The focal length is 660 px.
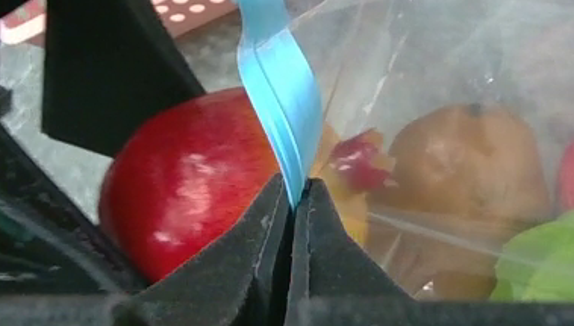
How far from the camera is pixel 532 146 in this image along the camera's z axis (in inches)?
9.62

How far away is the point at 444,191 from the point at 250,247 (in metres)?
0.149

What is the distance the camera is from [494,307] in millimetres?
33

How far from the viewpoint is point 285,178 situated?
0.126 m

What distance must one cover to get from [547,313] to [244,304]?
1.92 inches

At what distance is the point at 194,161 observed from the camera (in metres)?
0.159

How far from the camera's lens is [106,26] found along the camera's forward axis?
204 mm

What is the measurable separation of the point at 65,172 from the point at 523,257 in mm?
324

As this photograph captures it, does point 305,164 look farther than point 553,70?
No

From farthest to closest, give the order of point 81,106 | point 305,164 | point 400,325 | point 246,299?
point 81,106 → point 305,164 → point 246,299 → point 400,325

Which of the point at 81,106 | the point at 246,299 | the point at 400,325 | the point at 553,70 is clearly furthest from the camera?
the point at 553,70

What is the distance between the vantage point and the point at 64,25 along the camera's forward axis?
0.678 feet

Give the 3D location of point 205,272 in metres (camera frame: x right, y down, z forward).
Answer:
(-0.011, 0.014, 0.090)

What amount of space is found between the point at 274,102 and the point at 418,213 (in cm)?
12.2

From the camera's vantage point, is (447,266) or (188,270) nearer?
(188,270)

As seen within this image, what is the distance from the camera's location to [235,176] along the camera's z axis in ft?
0.513

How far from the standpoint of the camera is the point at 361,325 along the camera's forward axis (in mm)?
33

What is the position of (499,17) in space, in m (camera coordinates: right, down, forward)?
(0.101, -0.069, 0.302)

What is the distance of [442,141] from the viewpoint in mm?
243

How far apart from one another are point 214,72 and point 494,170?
0.211 m

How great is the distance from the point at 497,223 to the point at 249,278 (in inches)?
6.37

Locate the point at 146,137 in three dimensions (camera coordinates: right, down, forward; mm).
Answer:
(-35, -7, 169)

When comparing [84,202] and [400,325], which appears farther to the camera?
[84,202]
